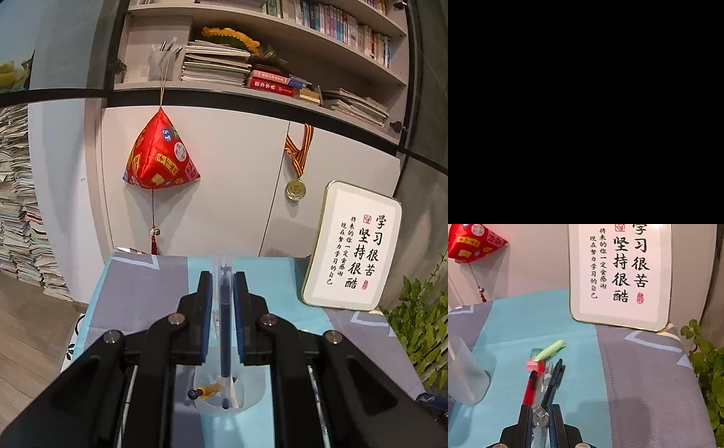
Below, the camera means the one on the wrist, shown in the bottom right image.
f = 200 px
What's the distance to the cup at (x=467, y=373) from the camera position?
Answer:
Approx. 239 millimeters.
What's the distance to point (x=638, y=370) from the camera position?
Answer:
Approx. 300 millimeters.
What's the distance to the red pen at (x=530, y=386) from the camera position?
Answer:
Approx. 277 millimeters.
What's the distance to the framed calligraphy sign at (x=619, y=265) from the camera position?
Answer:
Approx. 342 millimeters.
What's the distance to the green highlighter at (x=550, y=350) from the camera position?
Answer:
Approx. 326 millimeters.
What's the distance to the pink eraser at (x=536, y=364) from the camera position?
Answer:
Approx. 308 millimeters.
